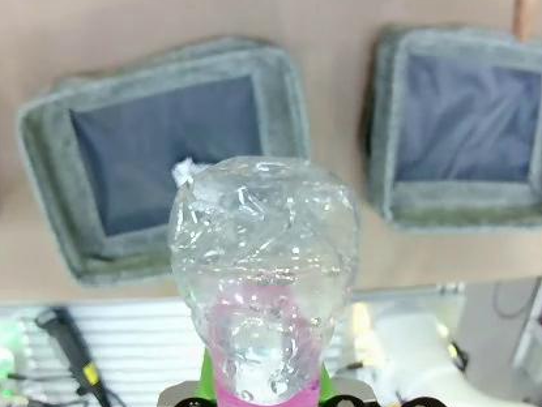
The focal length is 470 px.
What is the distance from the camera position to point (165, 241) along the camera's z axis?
1.856 feet

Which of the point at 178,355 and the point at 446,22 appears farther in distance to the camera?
the point at 178,355

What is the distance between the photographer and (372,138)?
539 millimetres

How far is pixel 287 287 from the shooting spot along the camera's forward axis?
0.098 metres

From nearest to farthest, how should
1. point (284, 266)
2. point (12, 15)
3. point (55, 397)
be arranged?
point (284, 266)
point (12, 15)
point (55, 397)

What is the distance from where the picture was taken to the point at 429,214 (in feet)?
1.869

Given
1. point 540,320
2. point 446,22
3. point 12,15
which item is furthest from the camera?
point 540,320

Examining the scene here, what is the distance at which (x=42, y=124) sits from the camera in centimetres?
47.3

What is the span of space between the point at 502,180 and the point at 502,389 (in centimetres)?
183.1

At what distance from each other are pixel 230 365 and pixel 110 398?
2.816ft

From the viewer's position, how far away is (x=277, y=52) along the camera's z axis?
1.475 feet

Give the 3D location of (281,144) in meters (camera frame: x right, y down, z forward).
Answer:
(0.012, -0.066, 0.527)

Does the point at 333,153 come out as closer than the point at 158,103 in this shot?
No

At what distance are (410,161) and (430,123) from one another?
0.175 feet

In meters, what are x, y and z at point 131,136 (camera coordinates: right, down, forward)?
(-0.156, -0.077, 0.517)

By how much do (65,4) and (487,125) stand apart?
0.525 m

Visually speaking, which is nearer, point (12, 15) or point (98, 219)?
point (12, 15)

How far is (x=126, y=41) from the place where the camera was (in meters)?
0.483

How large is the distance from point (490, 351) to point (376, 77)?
5.813ft

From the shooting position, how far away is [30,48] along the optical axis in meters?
0.467

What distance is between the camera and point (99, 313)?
75.7cm

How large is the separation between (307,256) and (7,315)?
80.1cm

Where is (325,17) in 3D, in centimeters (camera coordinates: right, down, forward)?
(6.4, -20.8, 50.5)
